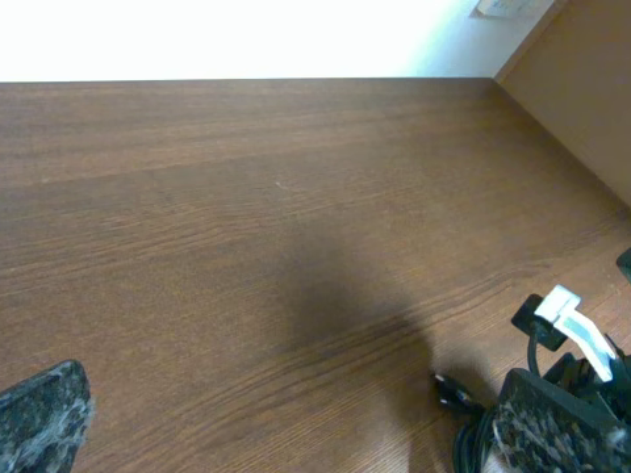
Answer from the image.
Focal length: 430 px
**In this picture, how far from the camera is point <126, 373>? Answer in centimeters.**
About 31.3 cm.

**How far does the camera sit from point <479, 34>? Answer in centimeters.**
About 82.6 cm.

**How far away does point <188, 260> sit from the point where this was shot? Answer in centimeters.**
About 39.1 cm.

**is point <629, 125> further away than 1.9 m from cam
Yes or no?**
No.

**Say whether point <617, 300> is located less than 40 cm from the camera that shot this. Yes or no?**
No.

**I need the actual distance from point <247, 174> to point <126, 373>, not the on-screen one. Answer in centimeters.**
About 25.7 cm.

